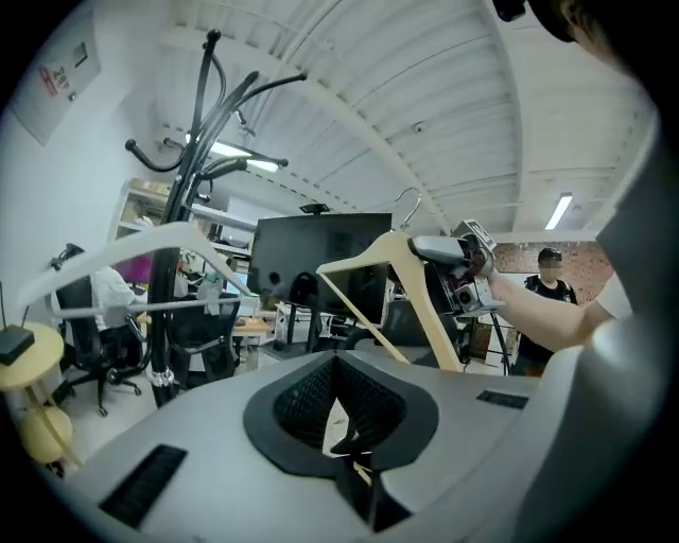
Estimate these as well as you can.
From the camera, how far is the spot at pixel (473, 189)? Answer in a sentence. Looking through the camera, the spot at pixel (473, 189) is about 1.95 meters away.
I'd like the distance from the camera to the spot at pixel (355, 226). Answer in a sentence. The z-distance from the camera to the spot at pixel (355, 226) is 1.05 meters.
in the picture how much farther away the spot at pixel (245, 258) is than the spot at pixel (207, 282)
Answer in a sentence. The distance from the camera to the spot at pixel (245, 258) minus the distance to the spot at pixel (207, 282) comes out to 1.38 meters.
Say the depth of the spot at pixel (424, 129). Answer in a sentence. The photo places the spot at pixel (424, 129) at a depth of 1.29 meters.
